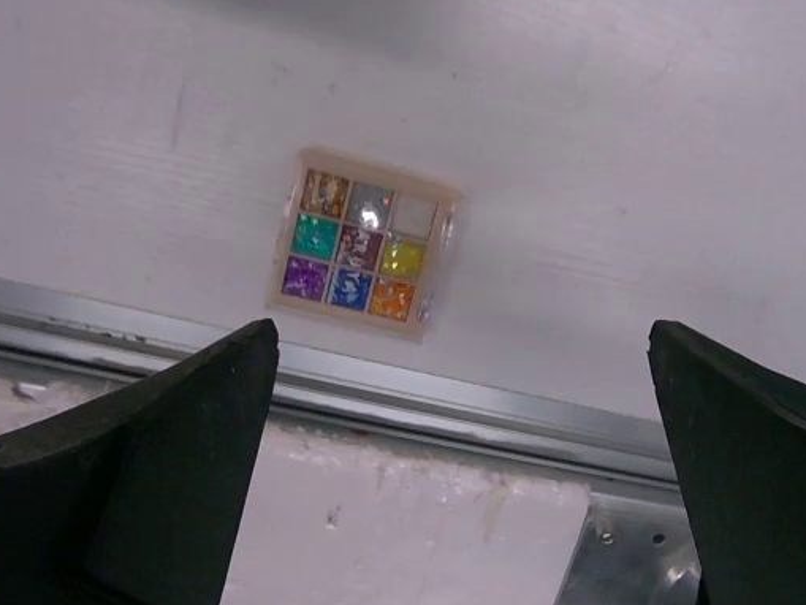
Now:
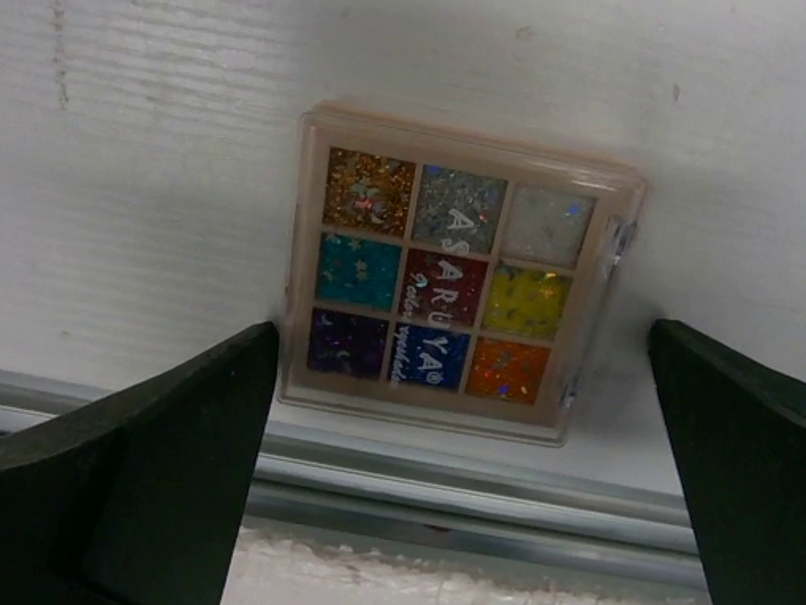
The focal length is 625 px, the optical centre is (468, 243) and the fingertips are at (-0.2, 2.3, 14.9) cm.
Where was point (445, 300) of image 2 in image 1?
[360, 255]
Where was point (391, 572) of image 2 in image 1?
[330, 444]
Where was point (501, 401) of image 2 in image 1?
[388, 317]
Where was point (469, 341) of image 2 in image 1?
[371, 280]
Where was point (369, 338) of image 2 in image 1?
[317, 275]
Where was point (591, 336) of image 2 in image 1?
[436, 278]
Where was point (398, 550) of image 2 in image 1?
[333, 429]
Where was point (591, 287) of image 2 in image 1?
[436, 250]
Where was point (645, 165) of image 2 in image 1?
[461, 186]
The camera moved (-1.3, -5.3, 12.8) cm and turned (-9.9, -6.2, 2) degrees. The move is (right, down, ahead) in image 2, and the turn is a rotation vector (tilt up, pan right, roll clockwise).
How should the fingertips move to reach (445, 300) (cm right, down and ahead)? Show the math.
Same point in image 1: (360, 255)
Lens distortion: small
Corrected for the turn = (360, 255) rotated by (9.9, 6.2, -2) degrees = (427, 149)
Disparity in y = 149 − 300 = -151 px
Pixels from centre = 149 − 243 = -94 px
Depth = (focal length × move down − pixels from centre × move ahead) / disparity = (625 × (-5.3) − (-94) × 12.8) / (-151) = (-3312.5 − (-1203.2)) / (-151) = -2109.3 / (-151) = 14.0 cm
Right of the camera = (x − centre x) × depth / focal length = (445 − 468) × 14.0 / 625 = -0.5 cm
Down from the camera = (y − centre y) × depth / focal length = (300 − 243) × 14.0 / 625 = 1.3 cm
Offset = (right, down, depth) − fingertips = (-0.5, 1.3, 14.0) − (-0.2, 2.3, 14.9) = (-0.3, -1.0, -0.9) cm
Would closing now pinch that exact spot? maybe
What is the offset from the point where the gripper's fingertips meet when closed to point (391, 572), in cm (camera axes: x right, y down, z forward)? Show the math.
Same point in image 1: (330, 444)
Lens distortion: small
Corrected for the turn = (330, 444) rotated by (9.9, 6.2, -2) degrees = (408, 331)
Disparity in y = 331 − 572 = -241 px
Pixels from centre = 331 − 243 = 88 px
Depth = (focal length × move down − pixels from centre × move ahead) / disparity = (625 × (-5.3) − 88 × 12.8) / (-241) = (-3312.5 − 1126.4) / (-241) = -4438.9 / (-241) = 18.4 cm
Right of the camera = (x − centre x) × depth / focal length = (391 − 468) × 18.4 / 625 = -2.3 cm
Down from the camera = (y − centre y) × depth / focal length = (572 − 243) × 18.4 / 625 = 9.7 cm
Offset = (right, down, depth) − fingertips = (-2.3, 9.7, 18.4) − (-0.2, 2.3, 14.9) = (-2.1, 7.4, 3.5) cm
Would closing now pinch that exact spot? no
